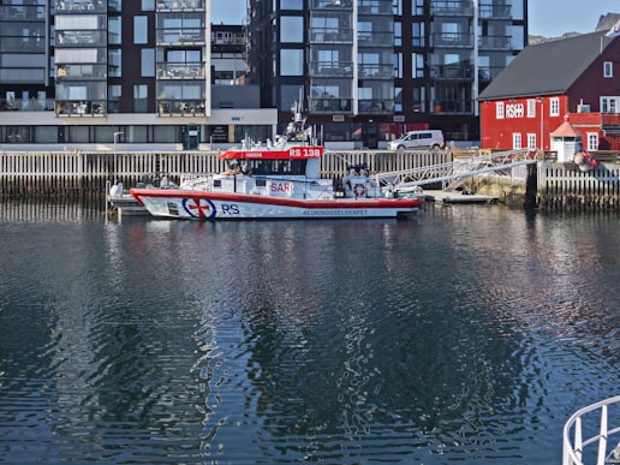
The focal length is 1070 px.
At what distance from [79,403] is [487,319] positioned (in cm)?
1454

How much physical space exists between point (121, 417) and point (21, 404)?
263 centimetres

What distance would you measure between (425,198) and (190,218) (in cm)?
1927

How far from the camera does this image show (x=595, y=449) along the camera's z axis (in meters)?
20.2

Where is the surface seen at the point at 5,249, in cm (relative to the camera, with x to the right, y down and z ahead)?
(-1445, 80, 5141)

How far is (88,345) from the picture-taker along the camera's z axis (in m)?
30.2

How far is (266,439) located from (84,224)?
4447 cm

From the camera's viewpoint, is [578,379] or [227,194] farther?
[227,194]

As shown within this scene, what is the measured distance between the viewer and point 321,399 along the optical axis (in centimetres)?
2454

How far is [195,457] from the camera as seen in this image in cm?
2056

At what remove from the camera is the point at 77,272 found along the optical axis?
44.1m

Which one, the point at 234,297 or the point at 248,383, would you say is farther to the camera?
the point at 234,297

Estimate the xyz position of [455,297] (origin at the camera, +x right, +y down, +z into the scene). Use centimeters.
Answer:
(523, 233, 3802)

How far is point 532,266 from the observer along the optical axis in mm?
45917

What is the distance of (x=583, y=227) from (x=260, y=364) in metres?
38.0

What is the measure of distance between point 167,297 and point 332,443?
18.1 metres

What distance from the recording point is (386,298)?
37702mm

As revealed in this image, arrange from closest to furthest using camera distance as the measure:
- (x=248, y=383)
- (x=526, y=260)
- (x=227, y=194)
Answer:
(x=248, y=383), (x=526, y=260), (x=227, y=194)

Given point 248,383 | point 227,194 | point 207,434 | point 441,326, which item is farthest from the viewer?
point 227,194

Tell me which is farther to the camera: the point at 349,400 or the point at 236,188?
the point at 236,188

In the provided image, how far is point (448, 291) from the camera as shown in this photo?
129 ft

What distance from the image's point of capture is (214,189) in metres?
67.3

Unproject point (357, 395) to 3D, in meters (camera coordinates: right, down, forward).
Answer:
(1.11, 3.80, 24.80)
